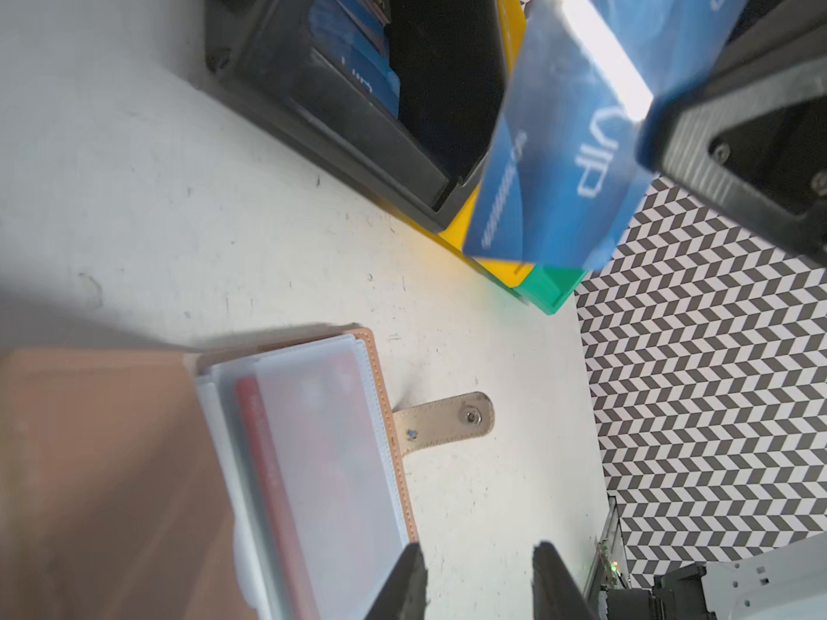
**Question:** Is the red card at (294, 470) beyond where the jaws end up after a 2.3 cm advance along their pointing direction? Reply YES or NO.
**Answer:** YES

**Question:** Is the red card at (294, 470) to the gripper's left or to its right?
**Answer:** Easy: left.

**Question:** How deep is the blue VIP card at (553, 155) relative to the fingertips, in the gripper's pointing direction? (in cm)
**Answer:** 4.6 cm more.

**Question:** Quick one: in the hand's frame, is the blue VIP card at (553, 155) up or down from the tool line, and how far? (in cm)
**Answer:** It's 8.0 cm up.

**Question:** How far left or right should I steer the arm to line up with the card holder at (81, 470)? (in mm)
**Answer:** My estimate is 88 mm to the left.

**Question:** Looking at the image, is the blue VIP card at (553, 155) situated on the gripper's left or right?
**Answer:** Should be right.

